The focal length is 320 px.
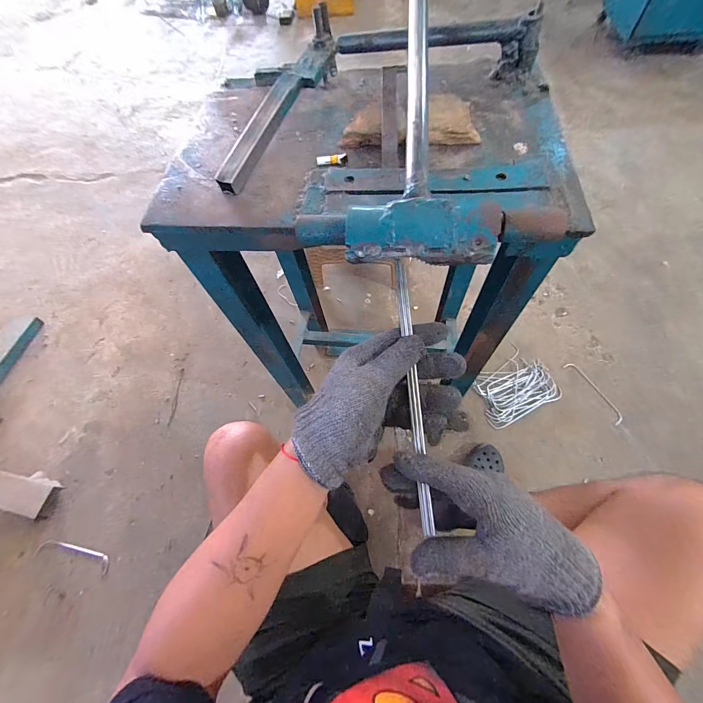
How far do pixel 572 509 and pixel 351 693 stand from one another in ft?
1.283

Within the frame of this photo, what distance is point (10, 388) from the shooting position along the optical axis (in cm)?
106.8

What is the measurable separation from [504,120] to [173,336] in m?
1.115

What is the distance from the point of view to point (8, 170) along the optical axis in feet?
5.014

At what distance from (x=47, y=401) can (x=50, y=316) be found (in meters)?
0.330

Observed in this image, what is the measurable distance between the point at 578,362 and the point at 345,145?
0.933 m

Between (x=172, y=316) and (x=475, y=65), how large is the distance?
1126 millimetres

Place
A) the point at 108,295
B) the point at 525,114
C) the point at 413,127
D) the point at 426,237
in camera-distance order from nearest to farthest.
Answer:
the point at 426,237 < the point at 413,127 < the point at 525,114 < the point at 108,295

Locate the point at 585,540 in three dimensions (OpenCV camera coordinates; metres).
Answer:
(0.333, 0.268, 0.461)

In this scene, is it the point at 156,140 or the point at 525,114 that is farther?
the point at 156,140

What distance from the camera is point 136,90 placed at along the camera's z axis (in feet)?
5.927

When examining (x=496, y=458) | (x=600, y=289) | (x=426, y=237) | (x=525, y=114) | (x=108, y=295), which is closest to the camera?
(x=426, y=237)

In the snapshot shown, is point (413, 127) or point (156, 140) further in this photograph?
point (156, 140)

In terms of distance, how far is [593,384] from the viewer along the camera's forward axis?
92.0cm

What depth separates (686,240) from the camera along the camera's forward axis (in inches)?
45.51

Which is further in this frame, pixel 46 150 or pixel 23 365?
pixel 46 150

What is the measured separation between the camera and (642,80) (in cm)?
156.1

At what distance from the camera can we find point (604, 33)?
169.6 centimetres

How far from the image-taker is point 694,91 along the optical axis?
142.7 centimetres

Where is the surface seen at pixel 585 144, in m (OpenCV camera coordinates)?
(1.009, -0.892, 1.398)

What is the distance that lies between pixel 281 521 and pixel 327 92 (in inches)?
19.35

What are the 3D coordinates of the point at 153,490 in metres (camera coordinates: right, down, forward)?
(-0.554, 0.390, 0.908)

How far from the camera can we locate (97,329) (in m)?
1.165
